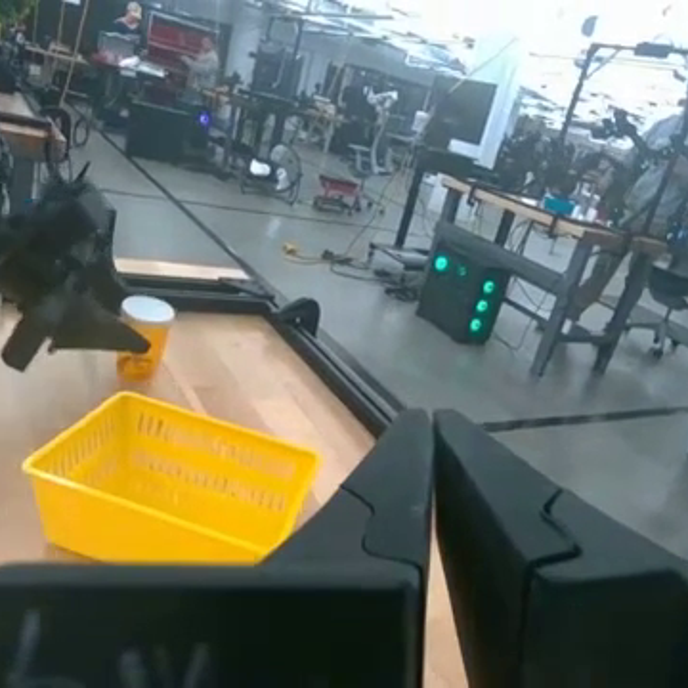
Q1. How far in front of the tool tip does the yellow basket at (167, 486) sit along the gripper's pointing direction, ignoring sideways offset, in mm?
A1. The yellow basket at (167, 486) is 277 mm ahead.

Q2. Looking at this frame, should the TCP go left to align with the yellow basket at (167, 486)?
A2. Yes.

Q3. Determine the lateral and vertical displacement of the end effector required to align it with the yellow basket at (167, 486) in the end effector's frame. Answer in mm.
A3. Shift 147 mm left and 194 mm down.

